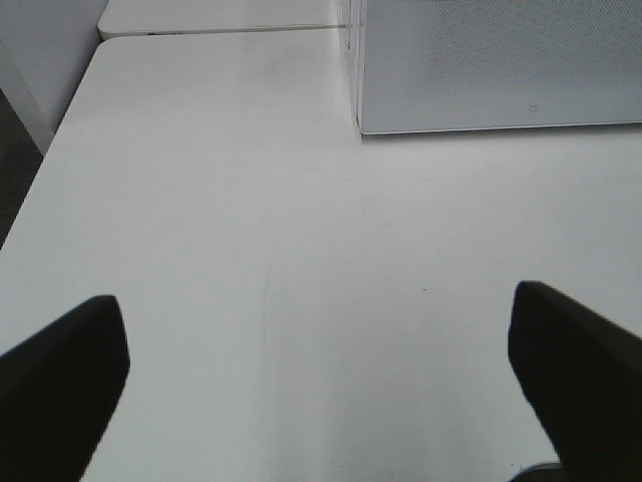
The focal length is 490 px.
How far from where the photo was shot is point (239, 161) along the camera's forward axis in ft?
1.755

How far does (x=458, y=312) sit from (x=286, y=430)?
0.546 feet

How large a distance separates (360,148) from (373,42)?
4.67 inches

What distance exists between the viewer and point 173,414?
0.365 metres

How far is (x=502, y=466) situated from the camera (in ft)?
1.102

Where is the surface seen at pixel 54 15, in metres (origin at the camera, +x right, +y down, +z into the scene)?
(-0.316, -0.243, 0.598)

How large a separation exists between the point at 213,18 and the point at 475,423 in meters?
0.635

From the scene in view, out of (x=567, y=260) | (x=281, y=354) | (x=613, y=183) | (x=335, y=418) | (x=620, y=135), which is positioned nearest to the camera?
(x=335, y=418)

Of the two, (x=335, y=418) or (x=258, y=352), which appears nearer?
(x=335, y=418)

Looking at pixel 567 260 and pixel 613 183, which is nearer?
pixel 567 260

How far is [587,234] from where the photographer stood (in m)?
0.457

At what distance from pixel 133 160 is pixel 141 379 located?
0.254m

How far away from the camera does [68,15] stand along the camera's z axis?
2.075ft

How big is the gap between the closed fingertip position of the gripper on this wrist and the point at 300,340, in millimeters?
286

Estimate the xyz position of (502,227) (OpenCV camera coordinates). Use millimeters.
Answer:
(171, 8, 465)

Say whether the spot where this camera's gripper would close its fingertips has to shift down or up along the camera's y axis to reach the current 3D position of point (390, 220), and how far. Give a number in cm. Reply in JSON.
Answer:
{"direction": "up", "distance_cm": 3.0}

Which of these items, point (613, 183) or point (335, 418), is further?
point (613, 183)

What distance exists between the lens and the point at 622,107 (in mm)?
524

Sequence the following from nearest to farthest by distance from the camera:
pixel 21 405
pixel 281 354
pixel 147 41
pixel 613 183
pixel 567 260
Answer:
1. pixel 21 405
2. pixel 281 354
3. pixel 567 260
4. pixel 613 183
5. pixel 147 41

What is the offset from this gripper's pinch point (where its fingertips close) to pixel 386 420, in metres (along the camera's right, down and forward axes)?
(0.048, 0.112, 0.236)

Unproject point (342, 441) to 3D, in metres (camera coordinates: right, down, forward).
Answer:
(0.016, 0.155, 0.349)

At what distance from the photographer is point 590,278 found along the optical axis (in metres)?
0.427

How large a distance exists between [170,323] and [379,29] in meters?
0.316

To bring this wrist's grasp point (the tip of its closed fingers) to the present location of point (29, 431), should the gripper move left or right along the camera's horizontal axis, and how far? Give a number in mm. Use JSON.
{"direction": "left", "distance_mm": 48}

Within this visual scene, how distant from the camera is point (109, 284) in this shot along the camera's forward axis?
1.438 ft

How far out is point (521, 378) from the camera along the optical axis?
11.8 centimetres

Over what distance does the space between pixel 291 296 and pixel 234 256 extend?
7.0 cm
